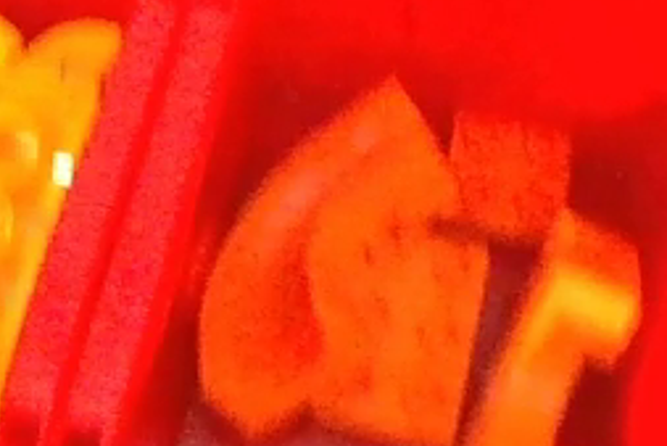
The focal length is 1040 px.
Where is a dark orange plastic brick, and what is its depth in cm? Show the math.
Pixel: (510, 162)
Opposite edges: (454, 167), (568, 188)
Apparent size = √((568 − 454)² + (188 − 167)²) = 116 px
Physical size ≈ 2.9 cm
Distance = focal length × physical size ÷ apparent size = 1040 × 2.9 ÷ 116 = 26.0 cm
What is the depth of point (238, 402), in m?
0.222
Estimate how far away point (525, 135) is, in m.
0.263
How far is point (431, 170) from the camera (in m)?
0.242
